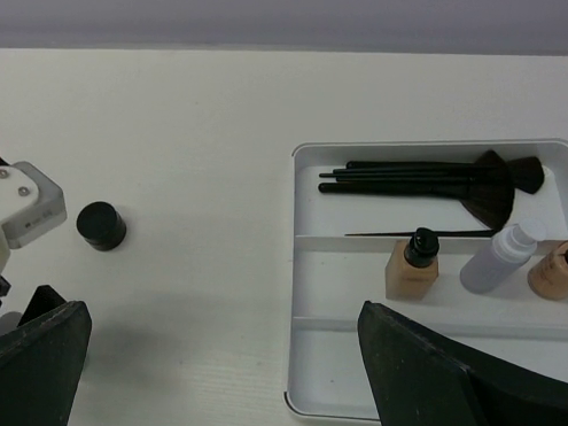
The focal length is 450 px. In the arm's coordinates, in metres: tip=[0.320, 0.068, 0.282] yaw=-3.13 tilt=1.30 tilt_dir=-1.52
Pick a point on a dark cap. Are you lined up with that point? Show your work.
Dark cap: pixel (101, 225)
Going straight down, the gripper lands at: (269, 405)
Error right in the picture ≈ -0.166 m
Error up in the picture ≈ 0.177 m
Picture right, in the arm's axes = (cos(yaw), sin(yaw)) = (cos(-3.13), sin(-3.13)) = (-1.000, -0.012)
Picture up, in the arm's axes = (-sin(yaw), cos(yaw)) = (0.012, -1.000)
Move = error right * picture right + error up * picture up = -0.166 * (-1.000, -0.012) + 0.177 * (0.012, -1.000) = (0.168, -0.175) m
Target = tip + move = (0.320, 0.068) + (0.168, -0.175) = (0.488, -0.107) m
Length of the move = sqrt(0.168^2 + (-0.175)^2) = 0.243 m
Lined up (within 0.02 m)? 0.243 >= 0.02, so no
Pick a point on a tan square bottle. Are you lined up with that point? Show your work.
Tan square bottle: pixel (412, 270)
Going straight down, the gripper lands at: (269, 405)
Error right in the picture ≈ 0.122 m
Error up in the picture ≈ 0.094 m
Picture right, in the arm's axes = (cos(yaw), sin(yaw)) = (cos(-3.13), sin(-3.13)) = (-1.000, -0.012)
Picture up, in the arm's axes = (-sin(yaw), cos(yaw)) = (0.012, -1.000)
Move = error right * picture right + error up * picture up = 0.122 * (-1.000, -0.012) + 0.094 * (0.012, -1.000) = (-0.121, -0.095) m
Target = tip + move = (0.320, 0.068) + (-0.121, -0.095) = (0.199, -0.027) m
Length of the move = sqrt((-0.121)^2 + (-0.095)^2) = 0.154 m
Lined up (within 0.02 m)? 0.154 >= 0.02, so no
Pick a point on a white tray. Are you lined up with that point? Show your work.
White tray: pixel (542, 334)
Going straight down, the gripper lands at: (269, 405)
Error right in the picture ≈ 0.237 m
Error up in the picture ≈ 0.053 m
Picture right, in the arm's axes = (cos(yaw), sin(yaw)) = (cos(-3.13), sin(-3.13)) = (-1.000, -0.012)
Picture up, in the arm's axes = (-sin(yaw), cos(yaw)) = (0.012, -1.000)
Move = error right * picture right + error up * picture up = 0.237 * (-1.000, -0.012) + 0.053 * (0.012, -1.000) = (-0.236, -0.056) m
Target = tip + move = (0.320, 0.068) + (-0.236, -0.056) = (0.084, 0.012) m
Length of the move = sqrt((-0.236)^2 + (-0.056)^2) = 0.243 m
Lined up (within 0.02 m)? 0.243 >= 0.02, so no
